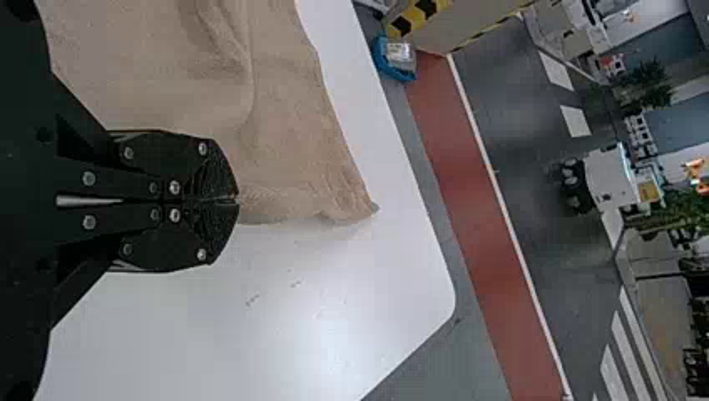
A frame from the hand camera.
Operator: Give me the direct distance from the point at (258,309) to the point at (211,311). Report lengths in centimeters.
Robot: 4.2 centimeters.
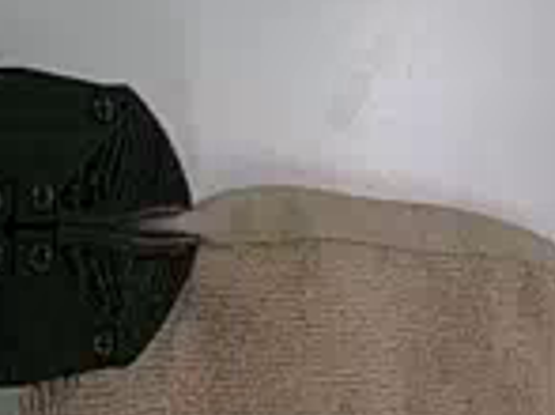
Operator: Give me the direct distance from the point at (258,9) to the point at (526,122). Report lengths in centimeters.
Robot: 10.6 centimeters.
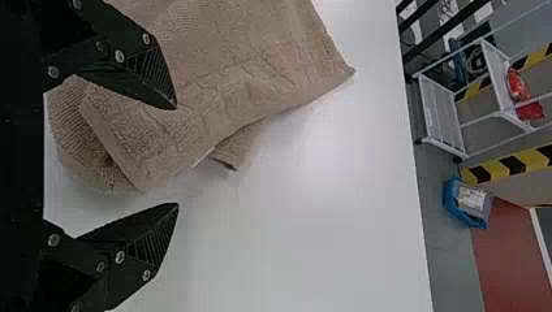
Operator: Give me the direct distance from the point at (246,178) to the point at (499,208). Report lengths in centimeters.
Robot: 242.3 centimeters.
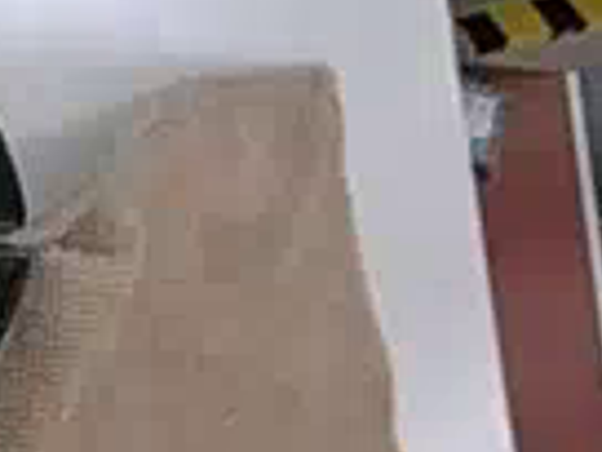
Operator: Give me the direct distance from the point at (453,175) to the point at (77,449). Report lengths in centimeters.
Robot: 31.3 centimeters.
